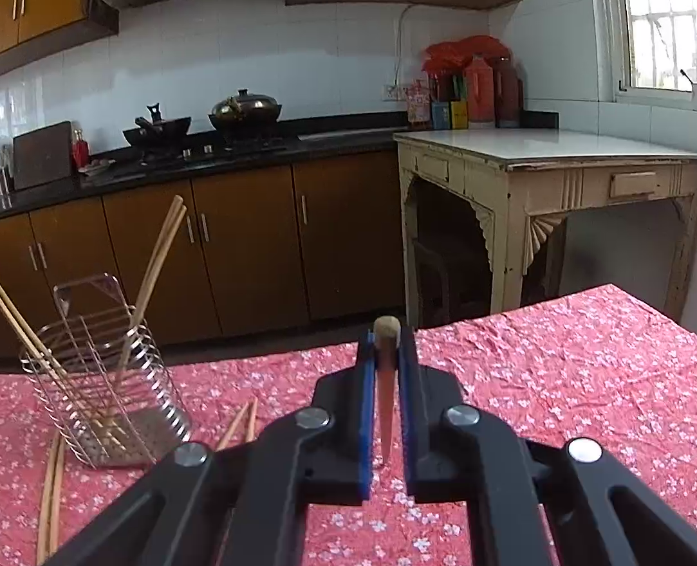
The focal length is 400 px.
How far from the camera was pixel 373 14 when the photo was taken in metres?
1.670

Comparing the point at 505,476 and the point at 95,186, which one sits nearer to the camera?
the point at 505,476

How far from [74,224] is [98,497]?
136.2cm

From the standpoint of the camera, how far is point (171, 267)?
1.429 meters

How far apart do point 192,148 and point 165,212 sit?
1.211 ft

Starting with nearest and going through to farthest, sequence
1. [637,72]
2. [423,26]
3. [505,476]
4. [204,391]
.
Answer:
[505,476]
[204,391]
[637,72]
[423,26]

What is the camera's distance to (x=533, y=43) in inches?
58.20

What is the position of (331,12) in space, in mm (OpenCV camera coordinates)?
(-117, -1329, 1631)

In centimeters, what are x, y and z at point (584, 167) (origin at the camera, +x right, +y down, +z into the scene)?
(50.0, -23.8, 70.7)

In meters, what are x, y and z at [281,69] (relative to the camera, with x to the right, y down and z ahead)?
(-0.348, -1.024, 1.710)

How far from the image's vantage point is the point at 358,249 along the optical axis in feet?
5.121

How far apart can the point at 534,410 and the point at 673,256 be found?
103.7 cm

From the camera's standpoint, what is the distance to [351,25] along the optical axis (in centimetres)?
167.6

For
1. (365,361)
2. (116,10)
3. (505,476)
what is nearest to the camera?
(505,476)

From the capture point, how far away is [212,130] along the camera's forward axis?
1.735 meters

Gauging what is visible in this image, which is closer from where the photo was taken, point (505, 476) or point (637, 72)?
point (505, 476)

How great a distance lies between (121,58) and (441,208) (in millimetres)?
1716

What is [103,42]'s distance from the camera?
1.444 meters

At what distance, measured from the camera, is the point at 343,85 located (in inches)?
70.72

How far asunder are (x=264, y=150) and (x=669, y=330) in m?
1.403

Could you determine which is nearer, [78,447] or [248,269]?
[78,447]

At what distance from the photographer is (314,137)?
69.33 inches

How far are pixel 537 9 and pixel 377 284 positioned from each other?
4.913ft
